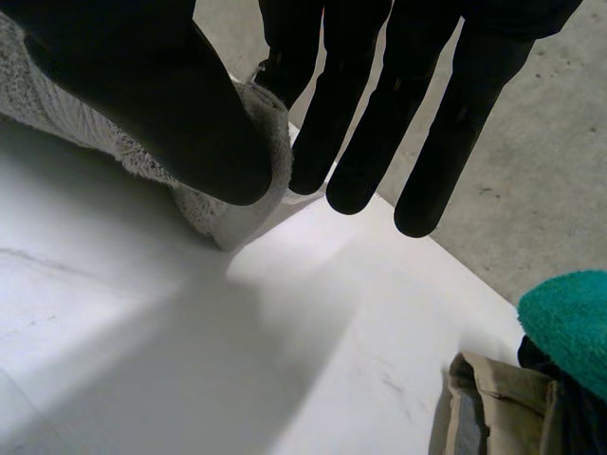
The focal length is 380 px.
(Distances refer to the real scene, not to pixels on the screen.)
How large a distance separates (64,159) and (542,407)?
0.331m

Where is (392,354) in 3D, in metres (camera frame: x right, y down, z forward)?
(0.067, 0.095, 0.270)

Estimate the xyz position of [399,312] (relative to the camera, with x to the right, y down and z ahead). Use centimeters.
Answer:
(8.7, 7.7, 32.8)

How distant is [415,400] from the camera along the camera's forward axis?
0.246 metres

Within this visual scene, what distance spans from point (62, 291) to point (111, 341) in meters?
0.032

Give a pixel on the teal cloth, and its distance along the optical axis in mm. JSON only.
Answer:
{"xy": [569, 322], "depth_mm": 191}

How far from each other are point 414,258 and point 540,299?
24.0 centimetres

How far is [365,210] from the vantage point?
50.5 cm

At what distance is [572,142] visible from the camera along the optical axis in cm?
49.4

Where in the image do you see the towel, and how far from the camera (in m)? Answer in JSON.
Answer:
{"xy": [200, 214], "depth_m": 0.235}

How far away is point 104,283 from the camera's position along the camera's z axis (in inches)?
7.05

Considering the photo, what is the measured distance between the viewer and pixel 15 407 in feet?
0.406

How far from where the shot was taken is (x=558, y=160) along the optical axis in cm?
50.5

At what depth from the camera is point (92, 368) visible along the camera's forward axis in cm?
14.7

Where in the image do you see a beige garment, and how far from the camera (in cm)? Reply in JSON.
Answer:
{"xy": [485, 408], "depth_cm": 21.5}

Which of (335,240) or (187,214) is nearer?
(187,214)

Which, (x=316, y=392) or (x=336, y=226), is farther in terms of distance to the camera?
(x=336, y=226)

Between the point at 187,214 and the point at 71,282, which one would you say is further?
the point at 187,214

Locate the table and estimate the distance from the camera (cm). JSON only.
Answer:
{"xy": [190, 361], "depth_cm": 17.4}

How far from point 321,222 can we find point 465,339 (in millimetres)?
181

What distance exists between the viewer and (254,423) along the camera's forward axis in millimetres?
168
